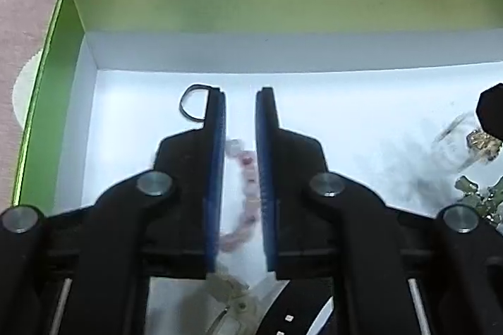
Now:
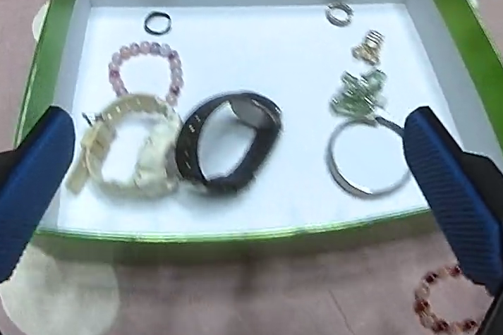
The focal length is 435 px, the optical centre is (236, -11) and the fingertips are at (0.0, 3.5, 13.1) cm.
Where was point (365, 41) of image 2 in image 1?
[482, 126]
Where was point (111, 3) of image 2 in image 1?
[126, 66]
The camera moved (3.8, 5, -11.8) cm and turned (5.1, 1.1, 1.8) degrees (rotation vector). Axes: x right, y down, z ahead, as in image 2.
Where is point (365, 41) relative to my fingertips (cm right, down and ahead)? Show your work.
Match in image 1: (482, 126)
Lens distortion: too large to triangulate
Depth by eye ~ 32.2 cm
Right of the camera ~ 9.8 cm
Down from the camera ~ 4.0 cm
Offset = (right, down, depth) - fingertips = (9.8, 4.0, 32.2) - (0.0, 3.5, 13.1) = (9.8, 0.5, 19.1) cm
Between the fingers? no
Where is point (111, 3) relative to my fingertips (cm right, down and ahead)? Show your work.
Match in image 1: (126, 66)
Lens distortion: small
Corrected for the turn = (126, 66) rotated by (-5.1, -1.1, -1.8) degrees = (118, 111)
Shift in y = 111 - 3 = 108 px
Pixels from centre = 111 - (-11) = 122 px
Depth = (focal length * move down - pixels from centre * move ahead) / shift = (435 * 5 - 122 * (-11.8)) / 108 = (2175 - (-1439.6)) / 108 = 3614.6 / 108 = 33.5 cm
Right of the camera ~ -10.0 cm
Down from the camera ~ 1.1 cm
Offset = (right, down, depth) - fingertips = (-10.0, 1.1, 33.5) - (0.0, 3.5, 13.1) = (-10.0, -2.4, 20.4) cm
Between the fingers? no
